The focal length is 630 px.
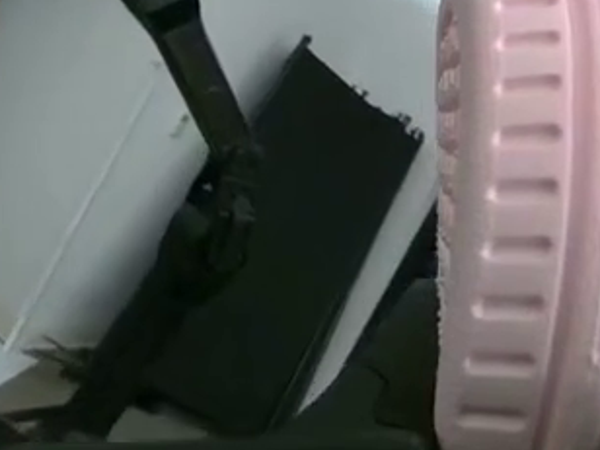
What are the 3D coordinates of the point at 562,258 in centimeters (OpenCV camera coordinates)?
(2.6, 0.3, 5.9)

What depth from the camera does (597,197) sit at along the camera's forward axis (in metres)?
0.058

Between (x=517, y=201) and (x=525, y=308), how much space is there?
0.011 metres

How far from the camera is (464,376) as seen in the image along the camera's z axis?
0.062 meters

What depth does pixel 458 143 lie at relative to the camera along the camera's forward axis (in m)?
0.066

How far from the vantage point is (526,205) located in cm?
6.0

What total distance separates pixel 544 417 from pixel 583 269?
1.5 cm

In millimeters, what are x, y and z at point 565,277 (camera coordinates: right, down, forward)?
(26, 5, 59)

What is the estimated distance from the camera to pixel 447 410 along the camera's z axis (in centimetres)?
6.2

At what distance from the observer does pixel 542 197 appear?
6.0 centimetres

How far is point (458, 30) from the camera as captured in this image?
6.9cm

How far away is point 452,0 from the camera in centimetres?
7.1

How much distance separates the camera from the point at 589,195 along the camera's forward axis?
59mm

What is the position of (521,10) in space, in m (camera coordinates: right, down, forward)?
(0.024, -0.023, 0.064)
